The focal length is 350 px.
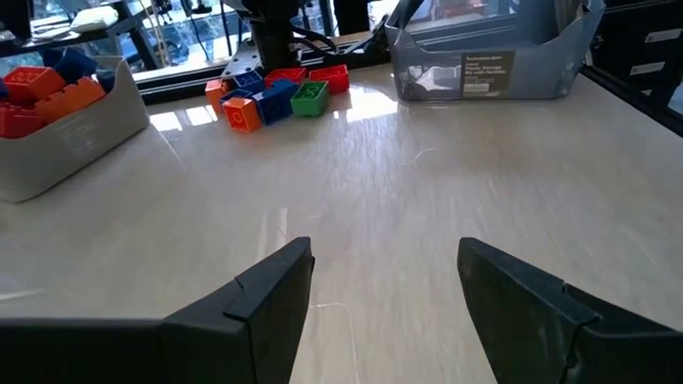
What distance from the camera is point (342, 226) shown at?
25.6 centimetres

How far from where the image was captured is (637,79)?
0.502 meters

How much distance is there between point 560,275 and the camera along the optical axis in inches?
7.83

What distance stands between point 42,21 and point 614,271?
8.316ft

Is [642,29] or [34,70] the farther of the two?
[642,29]

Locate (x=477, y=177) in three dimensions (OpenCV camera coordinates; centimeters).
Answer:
(10.6, -1.4, 27.4)

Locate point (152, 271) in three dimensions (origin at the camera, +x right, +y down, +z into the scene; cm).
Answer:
(-14.2, 5.6, 25.2)

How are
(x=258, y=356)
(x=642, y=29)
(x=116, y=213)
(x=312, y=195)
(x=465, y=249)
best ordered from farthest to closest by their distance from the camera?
1. (x=642, y=29)
2. (x=116, y=213)
3. (x=312, y=195)
4. (x=465, y=249)
5. (x=258, y=356)

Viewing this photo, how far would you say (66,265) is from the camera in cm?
27.2

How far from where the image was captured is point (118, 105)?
0.403 m

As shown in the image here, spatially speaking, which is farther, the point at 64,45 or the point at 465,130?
the point at 64,45

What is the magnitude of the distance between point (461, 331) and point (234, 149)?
0.283 m

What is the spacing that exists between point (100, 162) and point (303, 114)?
239 millimetres

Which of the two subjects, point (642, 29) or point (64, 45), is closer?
point (642, 29)

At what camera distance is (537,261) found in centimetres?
20.9

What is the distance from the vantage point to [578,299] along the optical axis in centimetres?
6.5

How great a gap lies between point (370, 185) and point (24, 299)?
10.74 inches

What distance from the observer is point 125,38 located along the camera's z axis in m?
2.058

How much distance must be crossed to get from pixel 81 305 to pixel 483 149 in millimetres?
331

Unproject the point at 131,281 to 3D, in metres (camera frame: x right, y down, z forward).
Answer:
(-0.154, 0.062, 0.248)

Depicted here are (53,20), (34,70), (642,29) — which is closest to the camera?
(34,70)

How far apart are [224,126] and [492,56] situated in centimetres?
30.0

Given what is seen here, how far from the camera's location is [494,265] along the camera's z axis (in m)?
0.082
